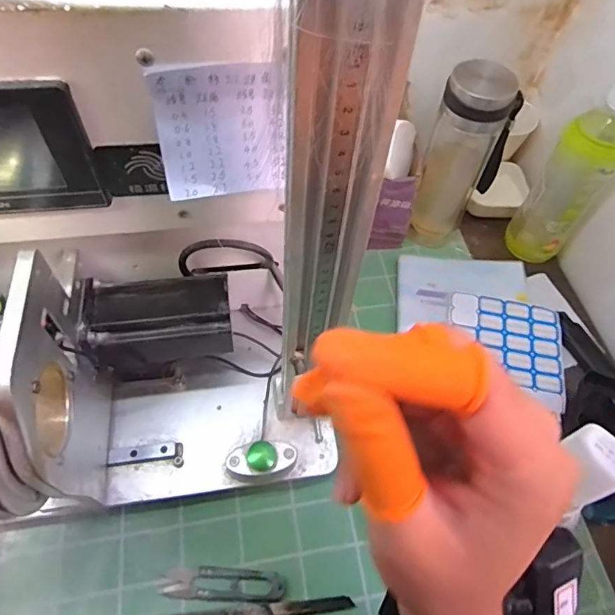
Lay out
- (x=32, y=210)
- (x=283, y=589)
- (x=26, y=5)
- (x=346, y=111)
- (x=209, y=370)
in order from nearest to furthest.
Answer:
(x=346, y=111), (x=26, y=5), (x=32, y=210), (x=283, y=589), (x=209, y=370)

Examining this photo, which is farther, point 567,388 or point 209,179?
point 567,388

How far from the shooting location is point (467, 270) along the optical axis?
55.3 centimetres

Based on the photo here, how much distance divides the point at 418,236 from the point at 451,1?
10.05 inches

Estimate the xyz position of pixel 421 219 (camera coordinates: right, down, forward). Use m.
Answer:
(0.137, -0.107, 0.582)

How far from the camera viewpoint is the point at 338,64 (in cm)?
15.7

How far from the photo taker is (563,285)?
57.9cm

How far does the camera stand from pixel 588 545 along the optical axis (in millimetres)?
426

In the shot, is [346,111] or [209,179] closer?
[346,111]

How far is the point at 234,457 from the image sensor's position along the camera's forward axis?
15.94 inches

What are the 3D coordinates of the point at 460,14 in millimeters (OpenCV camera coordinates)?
(166, -319, 516)

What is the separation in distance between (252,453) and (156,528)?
0.106m

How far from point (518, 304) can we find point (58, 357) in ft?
1.457

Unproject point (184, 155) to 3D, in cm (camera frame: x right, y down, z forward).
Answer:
(-6.9, -8.6, 27.4)

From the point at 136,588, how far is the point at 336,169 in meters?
0.372

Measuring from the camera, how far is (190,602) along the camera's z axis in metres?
0.393

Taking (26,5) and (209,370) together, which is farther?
(209,370)

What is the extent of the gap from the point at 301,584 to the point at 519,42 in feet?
2.011

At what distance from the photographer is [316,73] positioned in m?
0.158

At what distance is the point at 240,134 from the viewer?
0.273 meters

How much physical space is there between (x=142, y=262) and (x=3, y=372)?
0.179 m

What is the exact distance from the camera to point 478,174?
0.513 meters

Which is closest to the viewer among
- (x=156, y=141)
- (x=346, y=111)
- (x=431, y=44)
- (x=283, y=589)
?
(x=346, y=111)
